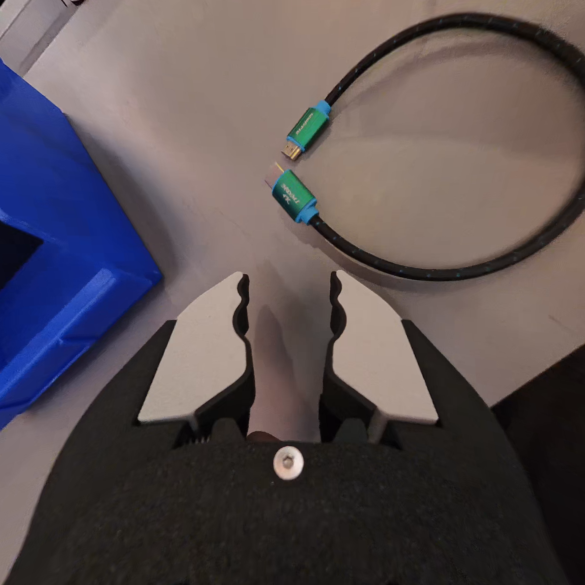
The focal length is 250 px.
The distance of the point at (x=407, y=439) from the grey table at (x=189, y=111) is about 28.4 centimetres.
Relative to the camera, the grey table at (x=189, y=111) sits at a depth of 22.2 centimetres.
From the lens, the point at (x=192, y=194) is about 20.7 centimetres away.
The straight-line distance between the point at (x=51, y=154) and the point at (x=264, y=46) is 18.9 centimetres.
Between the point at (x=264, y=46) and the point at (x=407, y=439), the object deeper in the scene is the point at (x=264, y=46).
